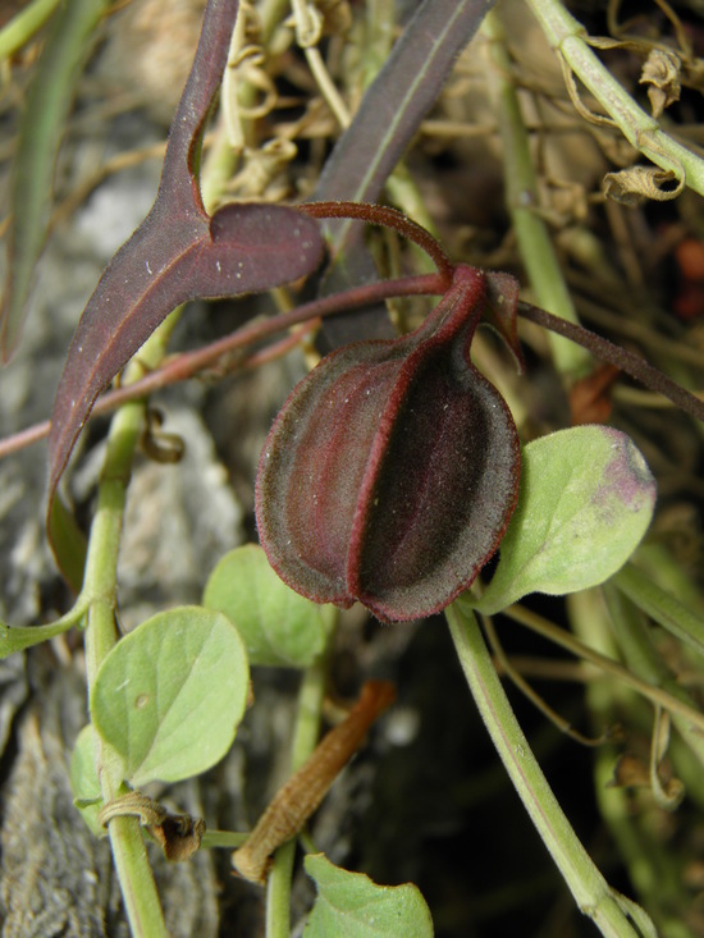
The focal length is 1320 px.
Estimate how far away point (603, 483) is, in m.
0.094
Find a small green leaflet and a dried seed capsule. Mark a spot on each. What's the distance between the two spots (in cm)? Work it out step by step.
Small green leaflet: pixel (572, 515), depth ≈ 9.5 cm
Dried seed capsule: pixel (392, 469), depth ≈ 9.5 cm
Offset in the image plane ≈ 1.3 cm
Depth offset = 9.5 − 9.5 = 0.0 cm
Straight-line distance = √(offset in the image plane² + depth offset²) = √(1.3² + 0.0²) = 1.3 cm
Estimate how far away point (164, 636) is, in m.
0.099
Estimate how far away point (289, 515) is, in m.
0.098
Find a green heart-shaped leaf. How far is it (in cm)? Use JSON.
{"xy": [172, 694], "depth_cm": 10.0}
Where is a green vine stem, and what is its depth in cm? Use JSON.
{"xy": [106, 639], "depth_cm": 10.7}
